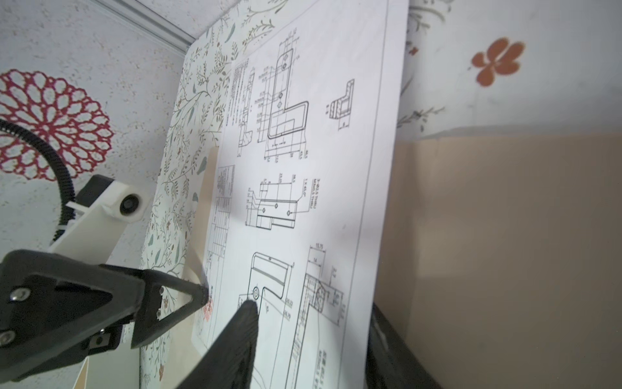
which direction should the gripper slide sideways so it gets closer to the line drawing at (x=340, y=108)?
=> right
Advancing 20 cm: do the gripper fingertips pass the line drawing at (x=340, y=108)?
=> Yes
Considering only down and up in the image, which one brings the gripper closer to the line drawing at (x=340, y=108)?
=> up
